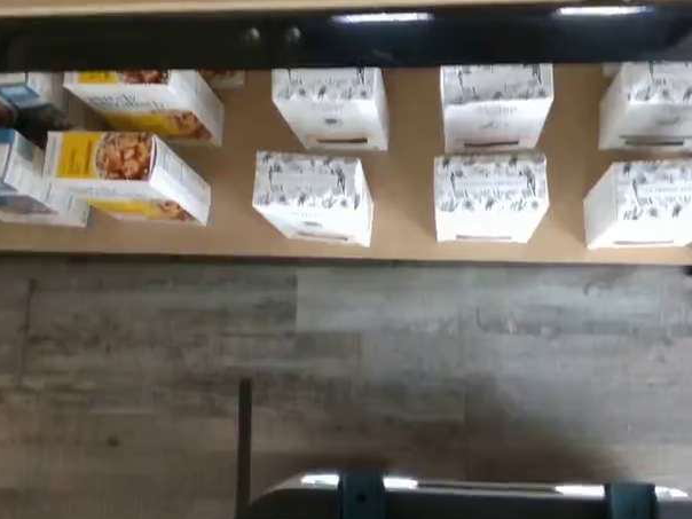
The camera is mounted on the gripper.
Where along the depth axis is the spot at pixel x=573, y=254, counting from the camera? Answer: Approximately 0.911 m.
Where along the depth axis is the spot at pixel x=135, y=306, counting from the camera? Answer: Approximately 1.052 m.
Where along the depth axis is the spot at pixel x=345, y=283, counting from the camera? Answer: Approximately 1.014 m.
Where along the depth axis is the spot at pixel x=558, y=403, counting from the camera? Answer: Approximately 0.942 m.
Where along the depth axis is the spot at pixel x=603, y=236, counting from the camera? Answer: Approximately 0.822 m.
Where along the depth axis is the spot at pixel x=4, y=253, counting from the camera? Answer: Approximately 1.092 m.
